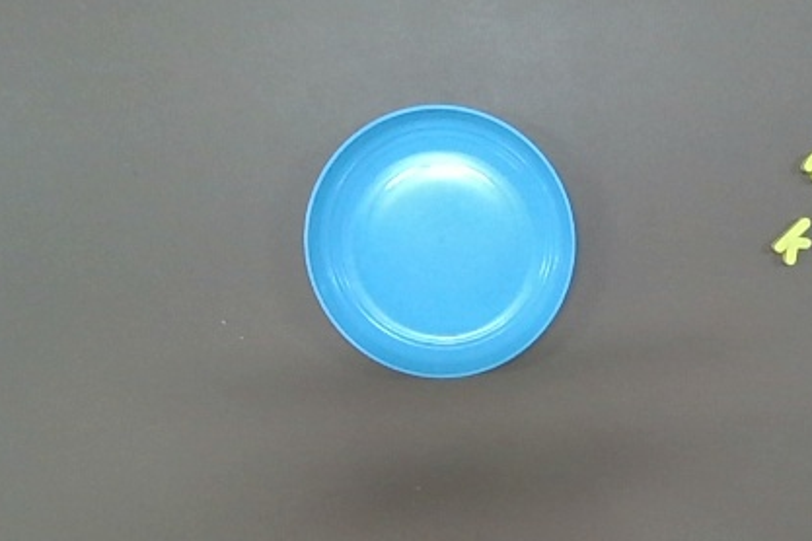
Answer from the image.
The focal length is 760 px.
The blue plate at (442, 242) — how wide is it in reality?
200 millimeters
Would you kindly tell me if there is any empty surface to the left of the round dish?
Yes, the surface to the left of it is empty apart from a few tiny specks.
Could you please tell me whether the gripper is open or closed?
The gripper isn't visible.
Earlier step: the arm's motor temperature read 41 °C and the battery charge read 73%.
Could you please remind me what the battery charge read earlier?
73%
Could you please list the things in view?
There is a blue plate on a dark grey surface, with a yellow-green letter-shaped piece and part of another yellow-green piece at the right edge.
